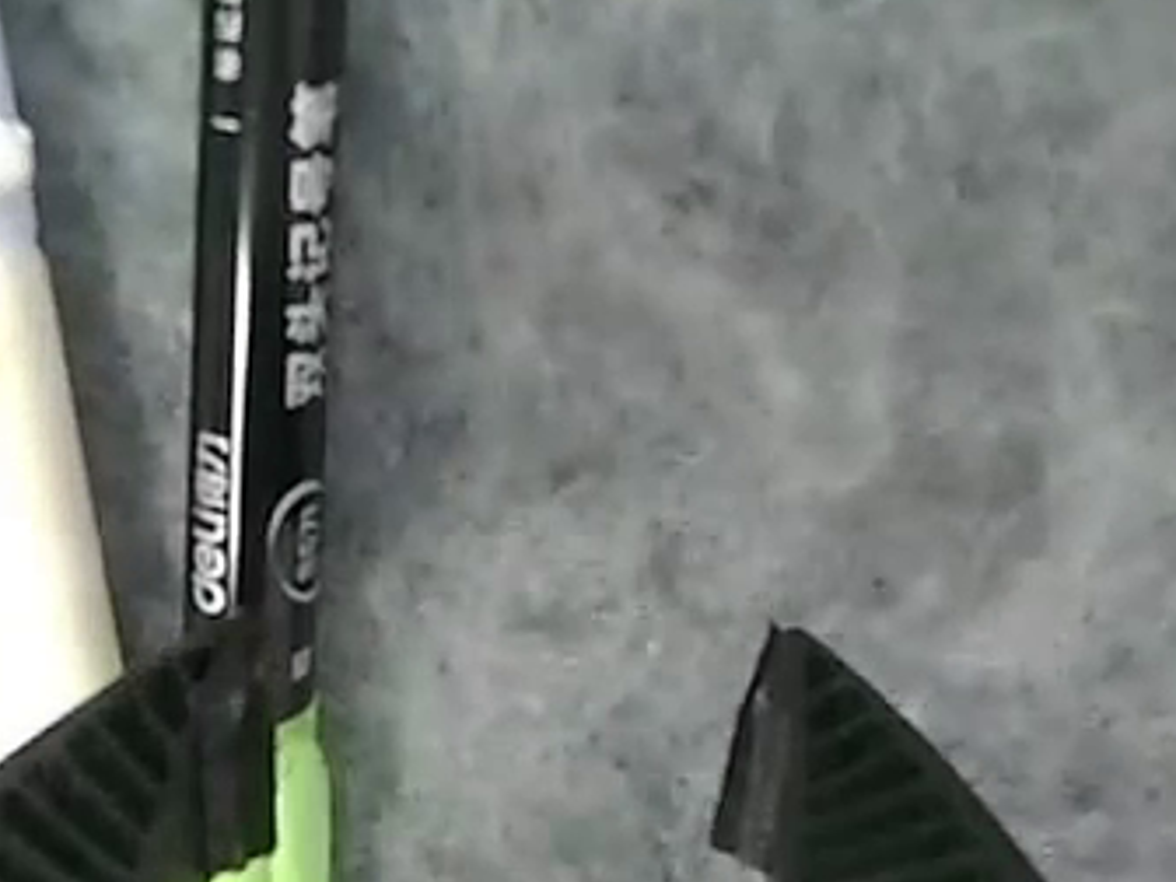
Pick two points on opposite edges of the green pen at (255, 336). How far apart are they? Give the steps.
Actual span ~ 1.0 cm
Edges: (193, 335), (326, 338)
Span in pixels = sqrt((326 - 193)**2 + (338 - 335)**2) = 133 px
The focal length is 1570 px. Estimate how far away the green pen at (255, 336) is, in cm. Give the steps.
Depth = focal length * actual span / span in pixels = 1570 * 1.0 / 133 = 11.8 cm
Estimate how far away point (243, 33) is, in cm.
11.1
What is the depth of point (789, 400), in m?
0.126
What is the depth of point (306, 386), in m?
0.122
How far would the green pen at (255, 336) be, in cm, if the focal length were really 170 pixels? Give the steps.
Depth = focal length * actual span / span in pixels = 170 * 1.0 / 133 = 1.3 cm
